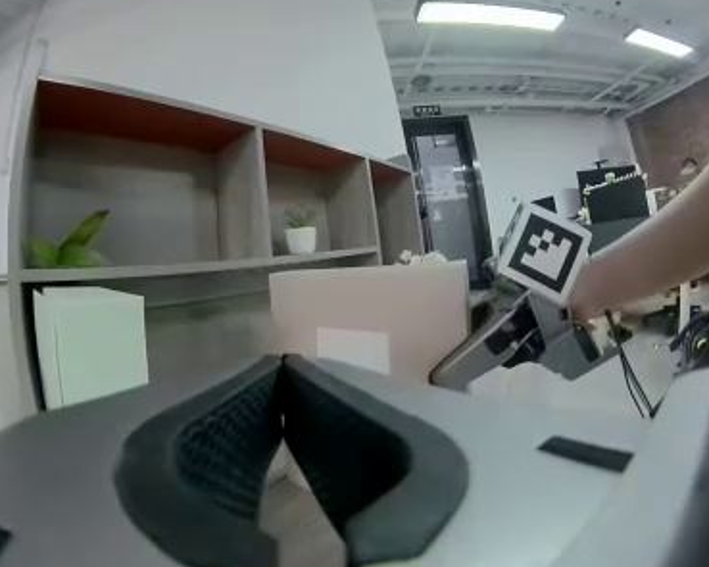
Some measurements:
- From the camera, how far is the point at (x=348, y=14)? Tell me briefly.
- The point at (x=348, y=14) lies at roughly 34.5 in from the camera.
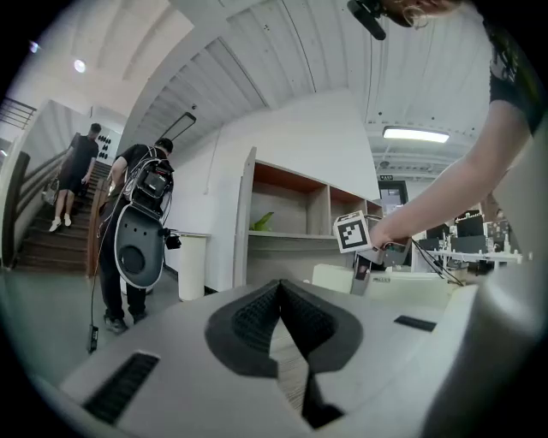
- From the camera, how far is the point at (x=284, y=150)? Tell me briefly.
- The point at (x=284, y=150) lies at roughly 50.0 in from the camera.
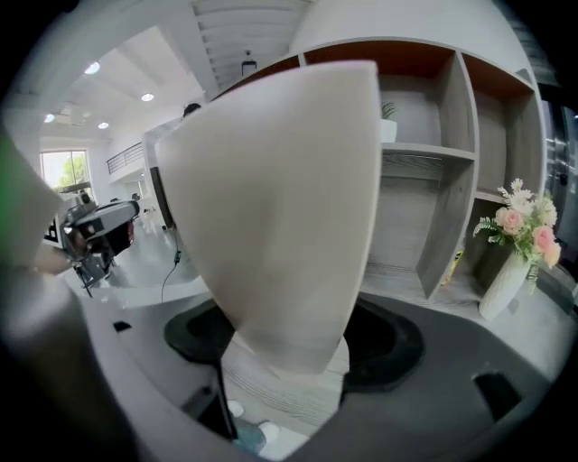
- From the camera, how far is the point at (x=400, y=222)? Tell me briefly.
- The point at (x=400, y=222) lies at roughly 12.5 in from the camera.
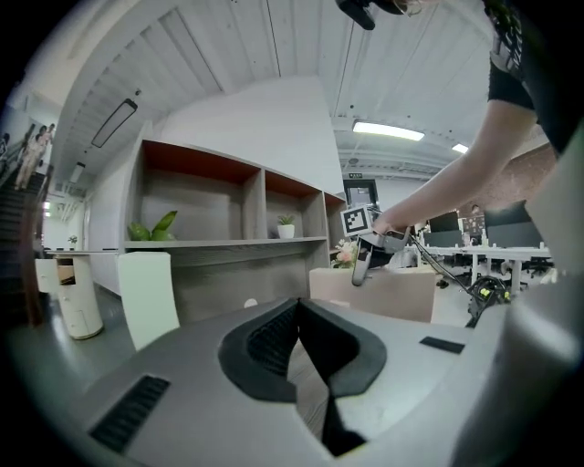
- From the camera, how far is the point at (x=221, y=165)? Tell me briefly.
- The point at (x=221, y=165) lies at roughly 12.9 in from the camera.
